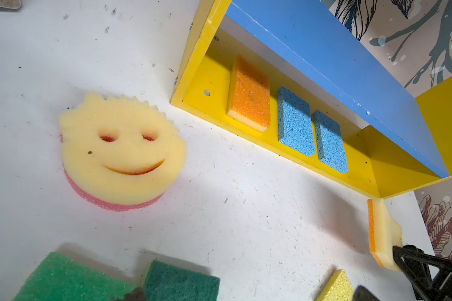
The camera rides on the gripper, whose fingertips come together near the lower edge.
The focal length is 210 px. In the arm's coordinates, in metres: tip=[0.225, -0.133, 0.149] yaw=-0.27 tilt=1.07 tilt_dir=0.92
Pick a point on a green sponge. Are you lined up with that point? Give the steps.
Green sponge: at (67, 295)
Spot straight below the gripper: (165, 297)
Error right in the image ~ -0.068 m
Error up in the image ~ 0.002 m
Image right, in the arm's axes = (cos(yaw), sin(yaw)) = (cos(-0.27), sin(-0.27)) = (0.964, -0.267)
Image up, in the arm's axes = (-sin(yaw), cos(yaw)) = (0.267, 0.964)
Move = error right * image right + error up * image up = -0.068 * (0.964, -0.267) + 0.002 * (0.267, 0.964) = (-0.065, 0.020) m
Target = tip + move = (0.225, -0.133) + (-0.065, 0.020) = (0.160, -0.113) m
Length of the move = sqrt((-0.065)**2 + 0.020**2) = 0.068 m
Lined up (within 0.02 m)? 0.068 >= 0.02, so no
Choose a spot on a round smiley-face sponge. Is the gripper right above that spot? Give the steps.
Round smiley-face sponge: at (124, 149)
Spot straight below the gripper: (165, 297)
Error right in the image ~ -0.060 m
Error up in the image ~ 0.111 m
Image right, in the arm's axes = (cos(yaw), sin(yaw)) = (cos(-0.27), sin(-0.27)) = (0.964, -0.267)
Image up, in the arm's axes = (-sin(yaw), cos(yaw)) = (0.267, 0.964)
Move = error right * image right + error up * image up = -0.060 * (0.964, -0.267) + 0.111 * (0.267, 0.964) = (-0.028, 0.123) m
Target = tip + move = (0.225, -0.133) + (-0.028, 0.123) = (0.197, -0.010) m
Length of the move = sqrt((-0.028)**2 + 0.123**2) = 0.126 m
Lined up (within 0.02 m)? 0.126 >= 0.02, so no
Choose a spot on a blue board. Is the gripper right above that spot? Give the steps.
Blue board: at (286, 18)
Spot straight below the gripper: (165, 297)
Error right in the image ~ 0.053 m
Error up in the image ~ 0.258 m
Image right, in the arm's axes = (cos(yaw), sin(yaw)) = (cos(-0.27), sin(-0.27)) = (0.964, -0.267)
Image up, in the arm's axes = (-sin(yaw), cos(yaw)) = (0.267, 0.964)
Move = error right * image right + error up * image up = 0.053 * (0.964, -0.267) + 0.258 * (0.267, 0.964) = (0.120, 0.235) m
Target = tip + move = (0.225, -0.133) + (0.120, 0.235) = (0.345, 0.102) m
Length of the move = sqrt(0.120**2 + 0.235**2) = 0.264 m
Lined up (within 0.02 m)? 0.264 >= 0.02, so no
